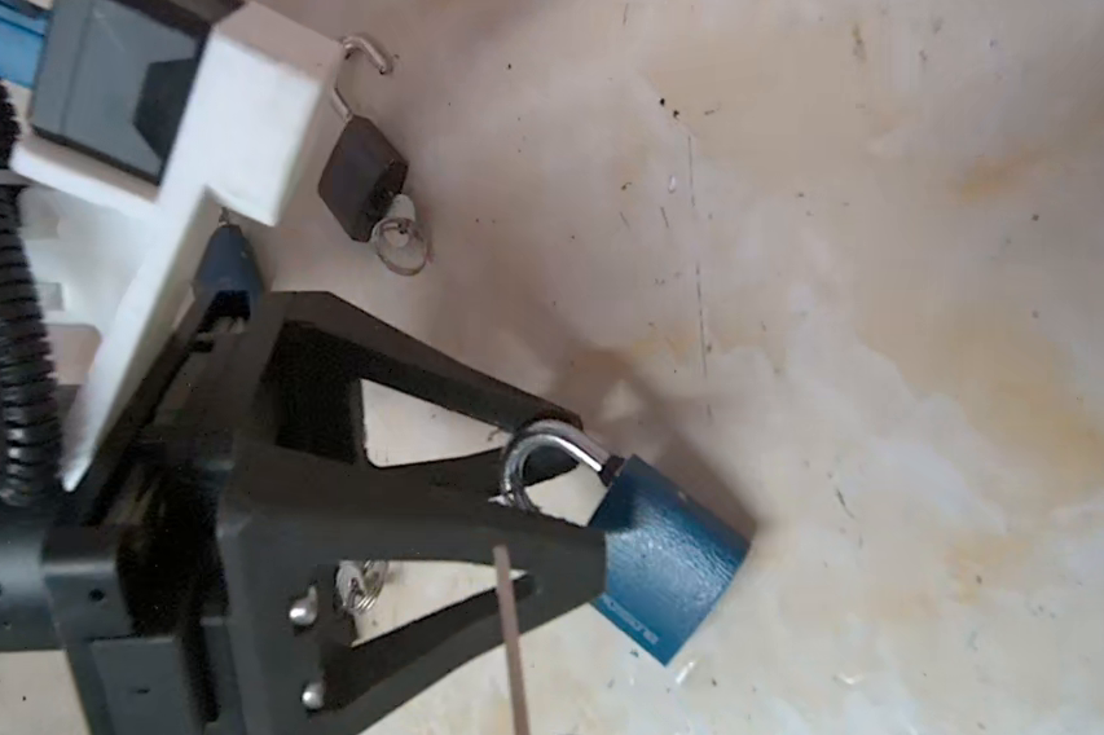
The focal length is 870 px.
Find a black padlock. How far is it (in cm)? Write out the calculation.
Location: (366, 166)
Opposite edges: (335, 216), (386, 137)
Size in pixels = sqrt((386 - 335)^2 + (216 - 137)^2) = 94 px
True size: about 3.2 cm
Distance = focal length * true size / size in pixels = 870 * 3.2 / 94 = 29.6 cm
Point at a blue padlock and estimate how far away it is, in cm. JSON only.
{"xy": [677, 554], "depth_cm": 20.2}
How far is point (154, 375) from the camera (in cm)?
18.7
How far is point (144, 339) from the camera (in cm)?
16.3
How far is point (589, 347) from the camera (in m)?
0.243
